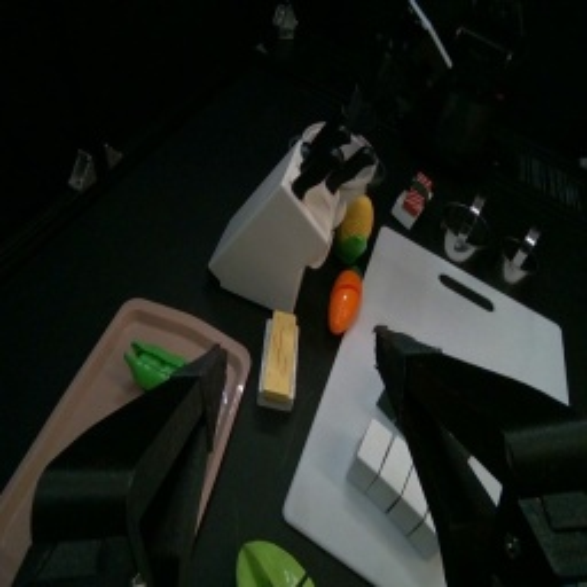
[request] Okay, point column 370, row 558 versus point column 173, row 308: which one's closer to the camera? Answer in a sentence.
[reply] Pretty sure it's point column 370, row 558.
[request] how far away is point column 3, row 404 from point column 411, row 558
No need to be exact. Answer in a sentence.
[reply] That's roughly 41 centimetres.
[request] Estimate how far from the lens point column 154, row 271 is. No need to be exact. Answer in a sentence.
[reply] I'd estimate 46 centimetres.
